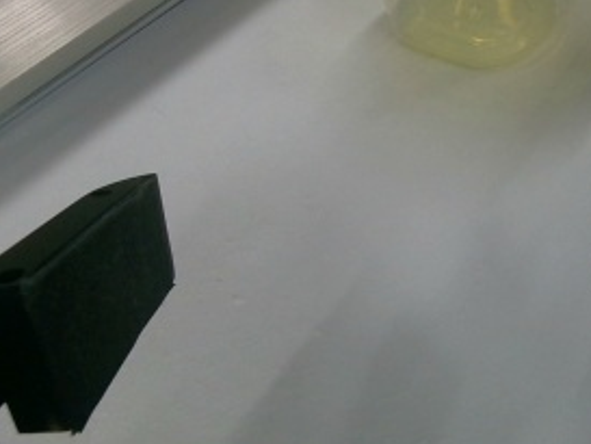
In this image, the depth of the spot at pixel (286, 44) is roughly 21.5 cm.
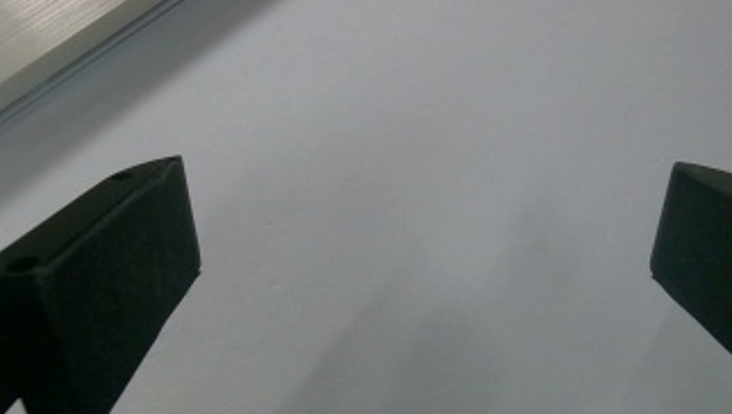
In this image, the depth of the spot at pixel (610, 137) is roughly 16.4 cm.
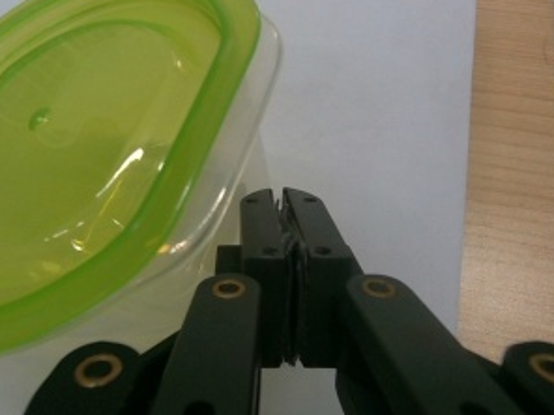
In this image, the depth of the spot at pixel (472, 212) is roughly 16.6 cm.
